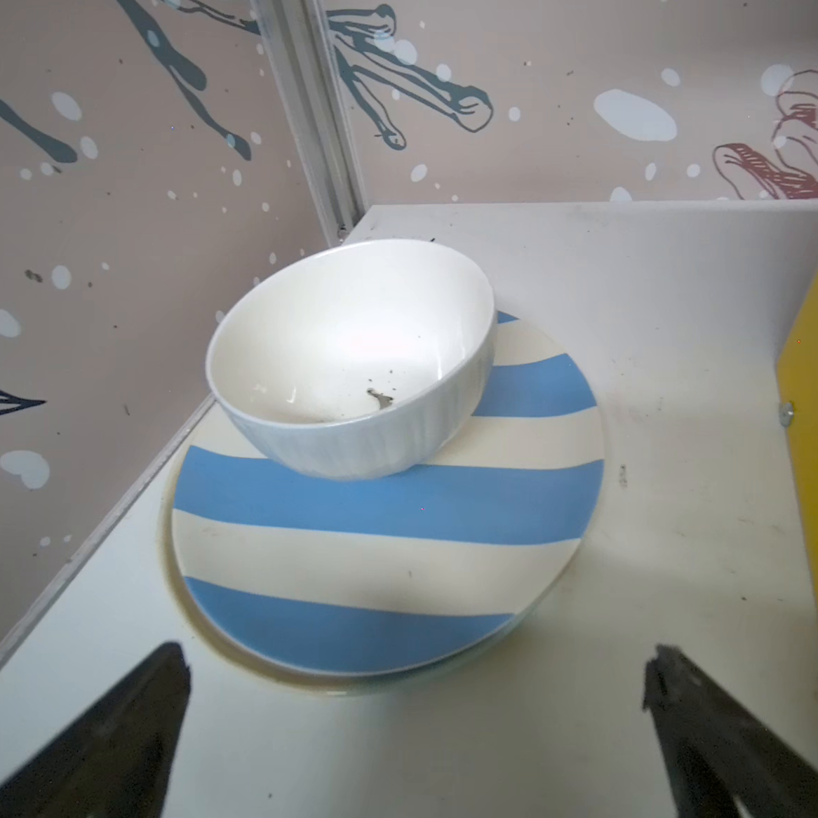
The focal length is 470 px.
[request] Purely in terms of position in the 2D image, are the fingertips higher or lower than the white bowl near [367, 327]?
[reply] lower
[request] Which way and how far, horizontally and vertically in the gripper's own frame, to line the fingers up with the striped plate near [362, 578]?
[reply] left 0.024 metres / down 0.056 metres
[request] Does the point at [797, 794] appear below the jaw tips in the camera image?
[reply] yes
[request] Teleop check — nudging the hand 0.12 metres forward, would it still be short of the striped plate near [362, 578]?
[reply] no
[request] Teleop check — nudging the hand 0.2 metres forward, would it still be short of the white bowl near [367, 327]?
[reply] no
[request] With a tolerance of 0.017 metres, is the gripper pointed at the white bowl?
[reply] no
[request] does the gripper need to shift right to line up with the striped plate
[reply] no
